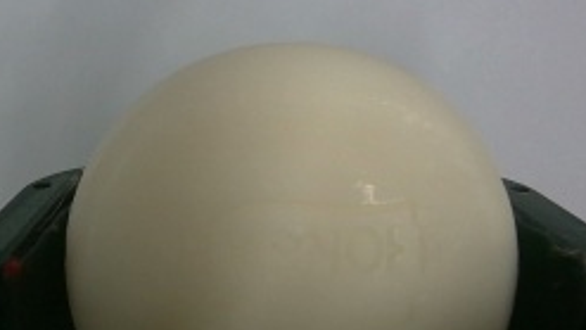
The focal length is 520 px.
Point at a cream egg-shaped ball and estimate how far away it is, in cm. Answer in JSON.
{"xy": [293, 229], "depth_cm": 6.7}
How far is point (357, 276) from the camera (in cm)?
6.8
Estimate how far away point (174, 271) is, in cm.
7.0
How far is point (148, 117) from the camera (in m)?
0.075
